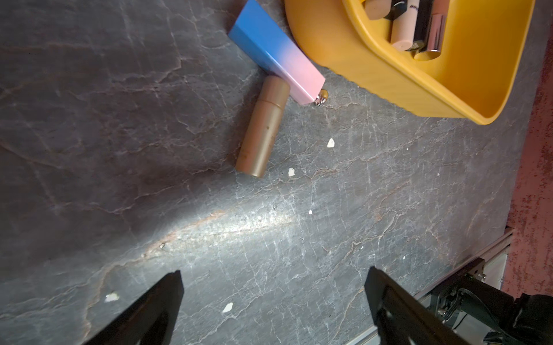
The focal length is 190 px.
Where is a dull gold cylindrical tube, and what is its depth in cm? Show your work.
Position in the image: (258, 143)
Opposite edges: (248, 174), (279, 78)
Span in pixels = sqrt((279 - 248)^2 + (174 - 78)^2) = 101 px
Physical span ≈ 6.4 cm
Distance from the camera = focal length * physical span / span in pixels = 190 * 6.4 / 101 = 12.0 cm
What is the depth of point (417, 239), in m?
0.291
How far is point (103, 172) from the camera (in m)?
0.109
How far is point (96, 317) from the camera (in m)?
0.118
